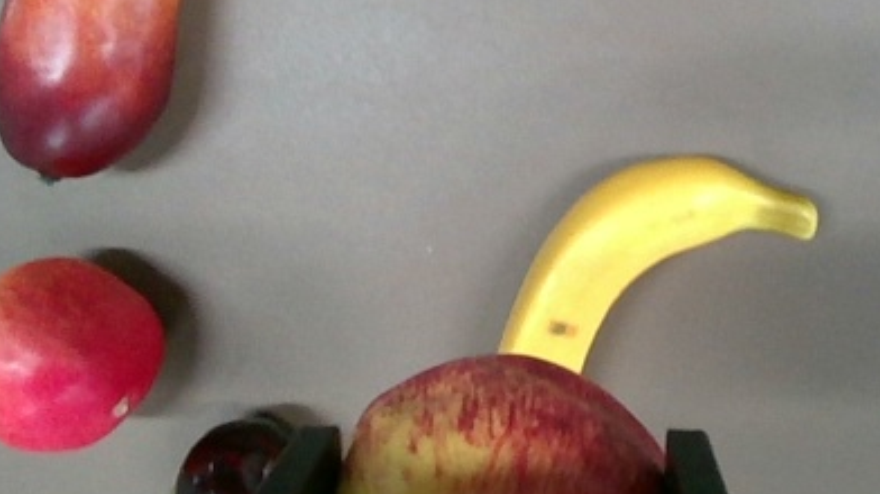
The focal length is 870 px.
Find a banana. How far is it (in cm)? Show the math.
Pixel: (670, 205)
Endpoints: (505, 325), (756, 180)
Apparent size = √((756 - 505)² + (325 - 180)²) = 290 px
Real size ≈ 11.5 cm
Depth = focal length · real size / apparent size = 870 · 11.5 / 290 = 34.5 cm
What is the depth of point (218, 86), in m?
0.378
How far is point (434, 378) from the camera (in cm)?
15.5
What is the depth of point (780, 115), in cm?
36.1
